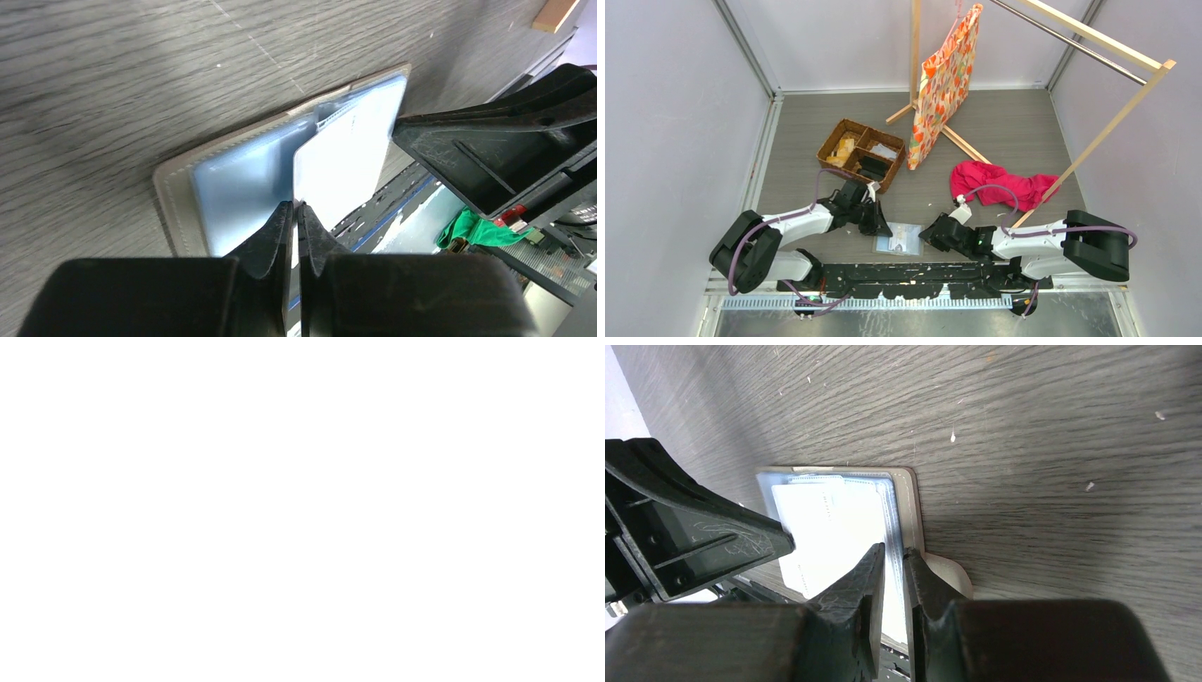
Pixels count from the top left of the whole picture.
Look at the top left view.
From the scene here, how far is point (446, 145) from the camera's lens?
0.18m

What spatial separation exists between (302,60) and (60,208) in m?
0.10

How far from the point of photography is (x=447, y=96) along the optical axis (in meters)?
0.26

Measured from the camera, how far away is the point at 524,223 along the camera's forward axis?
18.4 centimetres

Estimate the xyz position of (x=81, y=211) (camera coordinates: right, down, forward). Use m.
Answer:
(-0.067, 0.013, 0.093)

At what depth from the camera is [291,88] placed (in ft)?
0.42

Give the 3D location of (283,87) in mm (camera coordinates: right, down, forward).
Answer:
(-6, -34, 125)

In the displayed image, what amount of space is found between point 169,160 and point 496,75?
370 millimetres

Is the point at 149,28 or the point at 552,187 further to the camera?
the point at 552,187

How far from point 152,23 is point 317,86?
76 millimetres

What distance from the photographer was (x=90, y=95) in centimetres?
7.9

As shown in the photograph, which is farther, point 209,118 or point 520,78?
point 520,78

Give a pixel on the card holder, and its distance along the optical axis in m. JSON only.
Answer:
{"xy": [232, 186], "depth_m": 0.131}

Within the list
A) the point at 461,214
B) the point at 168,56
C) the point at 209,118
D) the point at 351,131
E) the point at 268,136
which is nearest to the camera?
the point at 168,56

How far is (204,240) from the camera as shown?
0.457ft

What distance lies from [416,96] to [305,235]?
0.545 ft

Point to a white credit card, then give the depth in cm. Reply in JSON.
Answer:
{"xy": [340, 165], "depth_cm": 18.2}

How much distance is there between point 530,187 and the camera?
17.5 cm

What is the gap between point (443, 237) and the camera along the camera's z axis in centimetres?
69.8
